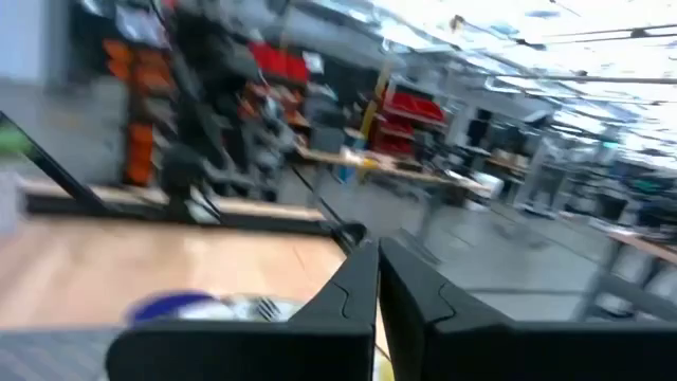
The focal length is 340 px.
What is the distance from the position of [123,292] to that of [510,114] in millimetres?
5439

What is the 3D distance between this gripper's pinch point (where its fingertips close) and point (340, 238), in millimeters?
735

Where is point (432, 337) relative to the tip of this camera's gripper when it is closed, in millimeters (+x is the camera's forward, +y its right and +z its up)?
(-53, 5, -5)

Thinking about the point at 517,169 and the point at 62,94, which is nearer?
the point at 62,94

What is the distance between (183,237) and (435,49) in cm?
497.8

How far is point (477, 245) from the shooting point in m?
3.753

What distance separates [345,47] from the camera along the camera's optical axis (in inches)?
187.17

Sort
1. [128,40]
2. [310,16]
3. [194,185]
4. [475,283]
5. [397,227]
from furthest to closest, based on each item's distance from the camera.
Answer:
[310,16] → [397,227] → [475,283] → [128,40] → [194,185]

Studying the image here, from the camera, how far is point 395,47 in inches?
189.86

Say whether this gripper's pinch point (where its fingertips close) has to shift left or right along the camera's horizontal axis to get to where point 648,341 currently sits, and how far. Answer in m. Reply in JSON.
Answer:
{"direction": "right", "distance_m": 0.021}

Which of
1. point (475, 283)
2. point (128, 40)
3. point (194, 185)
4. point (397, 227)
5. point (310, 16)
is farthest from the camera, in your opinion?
point (310, 16)

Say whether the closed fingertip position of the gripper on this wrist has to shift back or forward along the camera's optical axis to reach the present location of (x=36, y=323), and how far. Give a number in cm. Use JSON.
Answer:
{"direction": "forward", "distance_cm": 28.4}

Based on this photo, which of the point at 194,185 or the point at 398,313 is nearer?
the point at 398,313

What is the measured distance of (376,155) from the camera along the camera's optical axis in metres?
2.860

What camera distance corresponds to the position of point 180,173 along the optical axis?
664 millimetres

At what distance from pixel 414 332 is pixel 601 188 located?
6065 millimetres

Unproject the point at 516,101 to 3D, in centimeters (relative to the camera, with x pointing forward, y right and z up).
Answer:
(490.6, 256.5, 134.4)

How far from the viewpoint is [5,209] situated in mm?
521

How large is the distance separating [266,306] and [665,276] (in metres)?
3.205

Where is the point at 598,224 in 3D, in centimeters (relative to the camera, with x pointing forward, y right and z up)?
(485.2, 372.4, -45.0)

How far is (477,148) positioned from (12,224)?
5.110 metres

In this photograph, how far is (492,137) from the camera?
194.38 inches

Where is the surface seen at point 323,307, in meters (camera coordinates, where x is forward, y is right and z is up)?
(0.062, -0.003, -0.021)

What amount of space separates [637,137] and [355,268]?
20.286 ft

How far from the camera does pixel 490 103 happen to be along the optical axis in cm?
495.8

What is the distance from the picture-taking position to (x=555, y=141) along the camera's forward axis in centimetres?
489.8

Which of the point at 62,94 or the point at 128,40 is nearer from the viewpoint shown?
the point at 128,40
